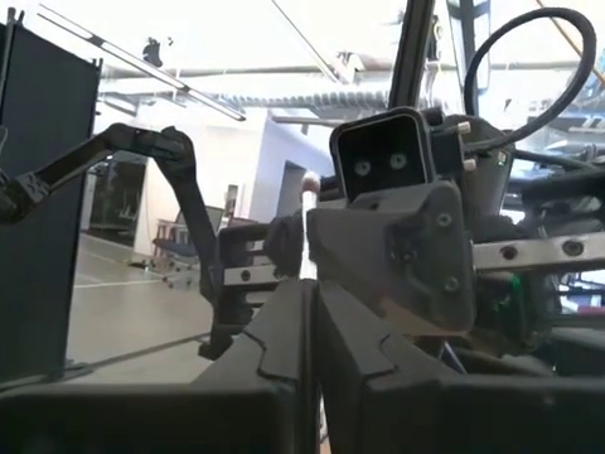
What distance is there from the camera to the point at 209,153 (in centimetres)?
545.3

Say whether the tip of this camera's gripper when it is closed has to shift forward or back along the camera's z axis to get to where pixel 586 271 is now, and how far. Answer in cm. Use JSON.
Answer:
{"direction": "forward", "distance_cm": 5.4}

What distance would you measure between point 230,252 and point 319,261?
11.8cm

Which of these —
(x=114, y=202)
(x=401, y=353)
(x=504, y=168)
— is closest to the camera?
(x=401, y=353)

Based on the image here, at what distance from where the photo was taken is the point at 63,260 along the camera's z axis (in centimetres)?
202.5

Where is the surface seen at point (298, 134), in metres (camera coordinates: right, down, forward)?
(-0.077, -1.295, 5.756)

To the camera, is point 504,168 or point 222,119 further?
point 222,119

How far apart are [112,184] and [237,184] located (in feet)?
5.527

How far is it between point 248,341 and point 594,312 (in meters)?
0.148

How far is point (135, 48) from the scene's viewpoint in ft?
13.252

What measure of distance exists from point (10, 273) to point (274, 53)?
3.650 meters

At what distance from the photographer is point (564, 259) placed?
0.517 ft

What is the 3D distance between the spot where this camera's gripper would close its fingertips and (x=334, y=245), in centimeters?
2.2

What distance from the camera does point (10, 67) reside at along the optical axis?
1.658 meters

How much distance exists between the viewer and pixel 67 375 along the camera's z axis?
7.116 feet

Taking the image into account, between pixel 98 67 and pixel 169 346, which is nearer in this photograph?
pixel 98 67

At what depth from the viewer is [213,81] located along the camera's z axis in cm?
493.2

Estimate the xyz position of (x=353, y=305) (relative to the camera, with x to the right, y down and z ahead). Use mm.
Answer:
(11, 17, 89)

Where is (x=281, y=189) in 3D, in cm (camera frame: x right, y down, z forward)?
(-30.3, -51.5, 568.7)

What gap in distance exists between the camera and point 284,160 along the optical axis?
18.621ft

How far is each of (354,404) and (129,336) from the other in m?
3.249

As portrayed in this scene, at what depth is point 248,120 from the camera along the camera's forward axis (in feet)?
18.113

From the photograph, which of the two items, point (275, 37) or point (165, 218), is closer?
point (275, 37)

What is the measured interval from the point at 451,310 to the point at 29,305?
2.254m

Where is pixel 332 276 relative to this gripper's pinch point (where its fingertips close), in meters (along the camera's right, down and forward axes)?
(0.008, -0.004, 0.016)

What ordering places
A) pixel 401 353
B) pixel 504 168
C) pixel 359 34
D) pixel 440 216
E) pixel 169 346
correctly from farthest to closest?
pixel 359 34, pixel 169 346, pixel 504 168, pixel 440 216, pixel 401 353

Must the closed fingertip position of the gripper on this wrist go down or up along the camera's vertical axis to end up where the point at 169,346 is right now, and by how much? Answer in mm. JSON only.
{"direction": "down", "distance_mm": 861}
